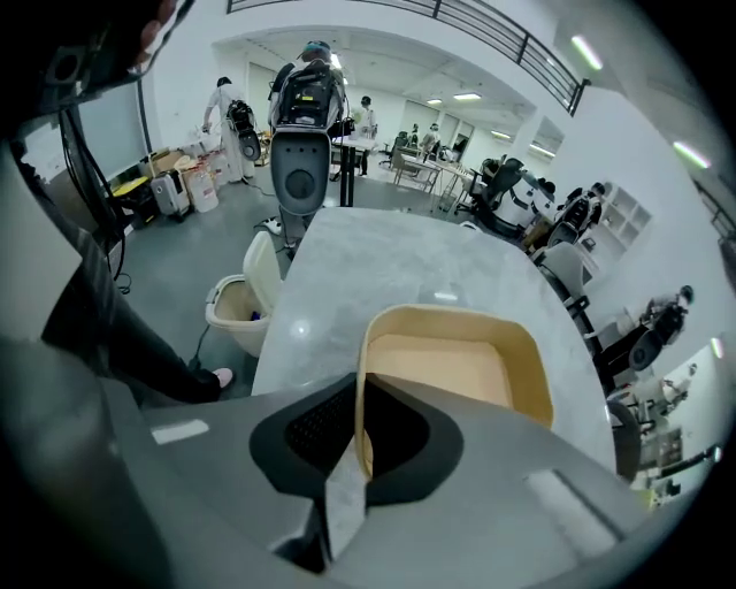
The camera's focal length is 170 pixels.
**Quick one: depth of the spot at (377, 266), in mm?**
About 252 mm

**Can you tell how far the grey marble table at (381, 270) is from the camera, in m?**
About 0.248 m

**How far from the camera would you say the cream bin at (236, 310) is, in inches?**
About 26.3 in

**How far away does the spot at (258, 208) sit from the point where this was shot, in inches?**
About 63.6 in

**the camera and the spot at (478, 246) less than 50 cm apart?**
Yes

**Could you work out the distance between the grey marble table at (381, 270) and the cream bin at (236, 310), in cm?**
About 73.3 cm

